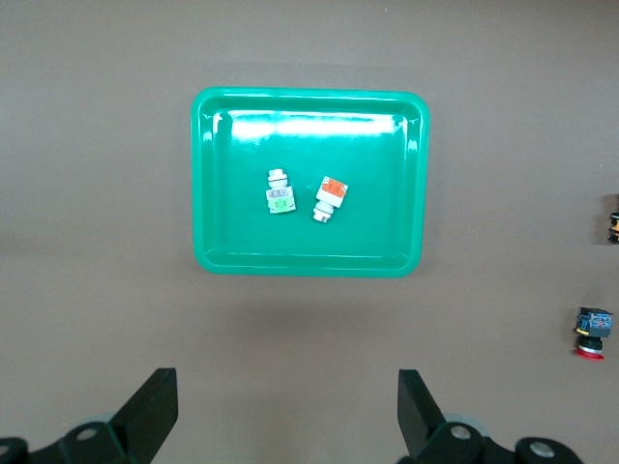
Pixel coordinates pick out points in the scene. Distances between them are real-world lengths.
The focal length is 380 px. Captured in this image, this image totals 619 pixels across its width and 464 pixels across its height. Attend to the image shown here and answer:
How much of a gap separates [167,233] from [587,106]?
0.651 m

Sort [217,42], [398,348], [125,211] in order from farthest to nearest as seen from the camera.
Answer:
[398,348]
[125,211]
[217,42]

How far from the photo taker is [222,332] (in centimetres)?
59.4

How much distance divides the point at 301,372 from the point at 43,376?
0.420 metres

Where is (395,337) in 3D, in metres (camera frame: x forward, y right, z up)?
(0.598, 0.132, -0.162)

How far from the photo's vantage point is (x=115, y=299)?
0.584m

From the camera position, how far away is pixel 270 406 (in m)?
0.615

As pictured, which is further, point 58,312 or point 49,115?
point 58,312

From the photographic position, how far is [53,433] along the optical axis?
24.38 inches

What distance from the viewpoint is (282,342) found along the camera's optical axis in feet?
1.960

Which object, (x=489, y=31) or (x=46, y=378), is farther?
(x=46, y=378)

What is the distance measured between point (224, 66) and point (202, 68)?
0.032 meters

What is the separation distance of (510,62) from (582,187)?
0.218 metres

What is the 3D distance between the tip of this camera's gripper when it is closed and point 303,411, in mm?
506

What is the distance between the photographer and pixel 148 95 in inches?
21.16

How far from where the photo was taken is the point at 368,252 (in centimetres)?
57.8

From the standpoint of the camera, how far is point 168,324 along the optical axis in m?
0.591

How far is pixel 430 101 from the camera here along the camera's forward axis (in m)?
0.543

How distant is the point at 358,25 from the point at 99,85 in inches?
14.98

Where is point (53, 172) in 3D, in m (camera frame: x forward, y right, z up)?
(0.553, -0.385, 0.095)

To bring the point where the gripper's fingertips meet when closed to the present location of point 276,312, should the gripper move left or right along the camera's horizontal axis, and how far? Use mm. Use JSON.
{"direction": "left", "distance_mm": 47}

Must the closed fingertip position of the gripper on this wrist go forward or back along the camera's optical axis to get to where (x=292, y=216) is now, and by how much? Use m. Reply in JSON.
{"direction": "forward", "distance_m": 0.404}

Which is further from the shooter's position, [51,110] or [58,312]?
[58,312]

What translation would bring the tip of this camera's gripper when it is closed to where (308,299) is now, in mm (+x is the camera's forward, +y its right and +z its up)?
(423, 3, -36)

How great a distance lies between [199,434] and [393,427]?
12.74 inches

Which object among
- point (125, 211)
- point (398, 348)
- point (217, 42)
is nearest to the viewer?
point (217, 42)

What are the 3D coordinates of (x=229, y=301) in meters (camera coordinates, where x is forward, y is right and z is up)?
(0.586, -0.129, -0.102)
